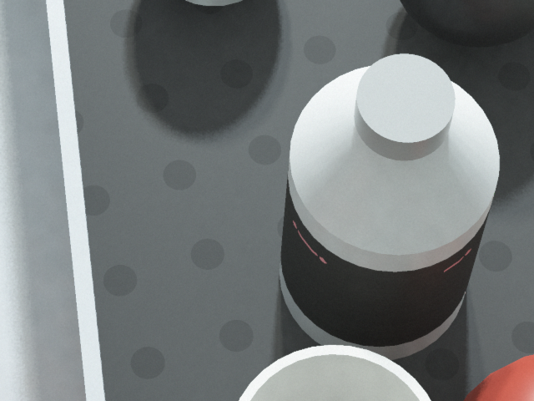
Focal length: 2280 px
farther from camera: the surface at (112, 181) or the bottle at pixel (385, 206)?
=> surface at (112, 181)
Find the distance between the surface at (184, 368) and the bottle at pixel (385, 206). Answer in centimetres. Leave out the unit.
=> 12.9
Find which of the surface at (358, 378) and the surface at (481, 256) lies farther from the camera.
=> surface at (481, 256)
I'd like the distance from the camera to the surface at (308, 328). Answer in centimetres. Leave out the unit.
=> 80.5
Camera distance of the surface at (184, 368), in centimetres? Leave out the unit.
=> 80.4
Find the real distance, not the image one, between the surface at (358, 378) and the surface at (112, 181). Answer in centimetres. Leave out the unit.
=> 15.9
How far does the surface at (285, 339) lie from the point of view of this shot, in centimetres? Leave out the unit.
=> 80.9
